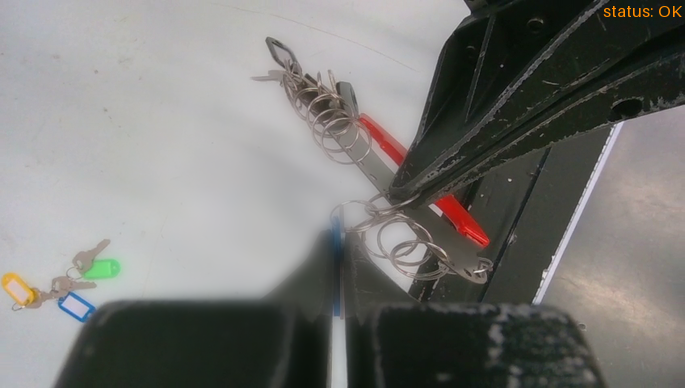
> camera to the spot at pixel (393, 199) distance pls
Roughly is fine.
Depth: 14 cm.
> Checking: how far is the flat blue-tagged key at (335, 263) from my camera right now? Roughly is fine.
11 cm.
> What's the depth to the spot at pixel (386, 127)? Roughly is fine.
Estimated at 42 cm.
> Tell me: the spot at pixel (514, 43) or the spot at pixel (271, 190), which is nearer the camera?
The spot at pixel (514, 43), I think.
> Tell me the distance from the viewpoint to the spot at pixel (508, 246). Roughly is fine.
About 42 cm.
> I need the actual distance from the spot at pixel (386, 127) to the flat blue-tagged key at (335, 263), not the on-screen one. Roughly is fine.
Around 33 cm.
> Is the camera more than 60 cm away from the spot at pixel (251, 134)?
nope
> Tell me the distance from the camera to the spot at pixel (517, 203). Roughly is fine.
That's 42 cm.
